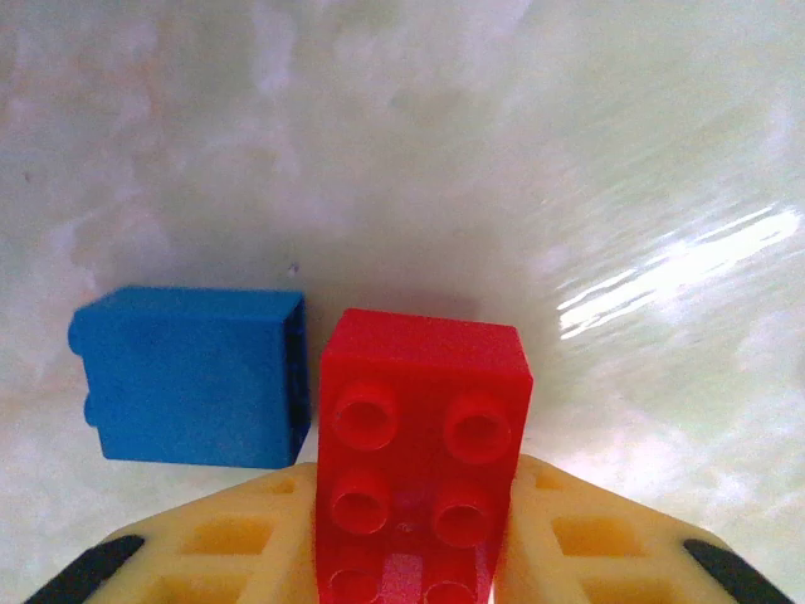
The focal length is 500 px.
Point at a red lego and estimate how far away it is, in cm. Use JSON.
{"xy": [425, 395], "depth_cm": 7.5}
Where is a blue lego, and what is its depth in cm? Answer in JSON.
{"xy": [196, 371], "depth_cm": 8.9}
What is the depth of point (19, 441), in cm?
11.6
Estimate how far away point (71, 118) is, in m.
0.091
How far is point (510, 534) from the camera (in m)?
0.064
